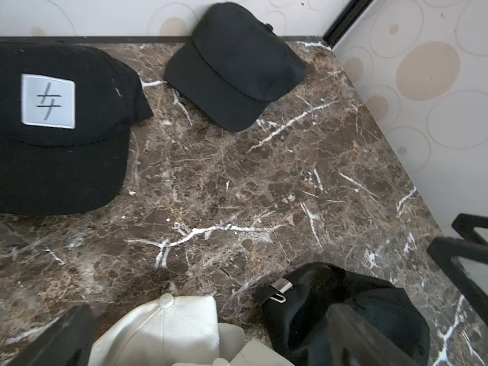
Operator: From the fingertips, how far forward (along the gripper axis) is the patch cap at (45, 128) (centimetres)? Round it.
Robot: 20 cm
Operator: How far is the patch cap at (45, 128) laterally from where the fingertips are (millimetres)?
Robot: 178 mm left
